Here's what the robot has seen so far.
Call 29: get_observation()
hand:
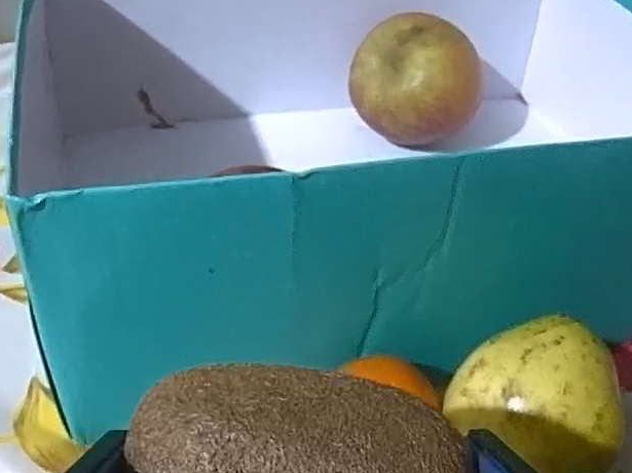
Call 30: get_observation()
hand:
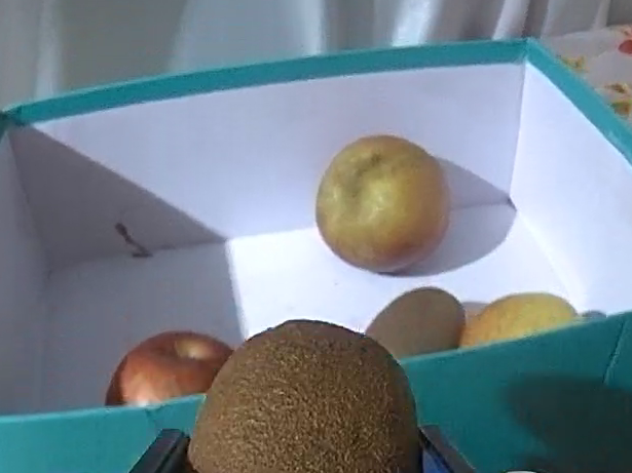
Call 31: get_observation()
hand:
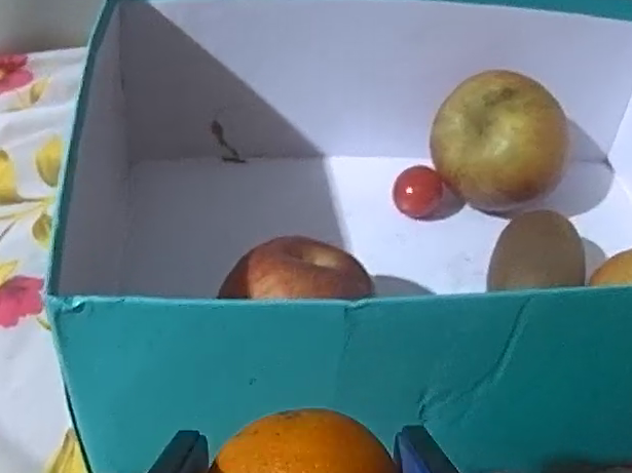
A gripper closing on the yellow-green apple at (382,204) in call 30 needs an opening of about 6.9 centimetres.
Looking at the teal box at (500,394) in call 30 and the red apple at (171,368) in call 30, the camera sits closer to the teal box.
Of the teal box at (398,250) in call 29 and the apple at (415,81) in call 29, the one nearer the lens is the teal box.
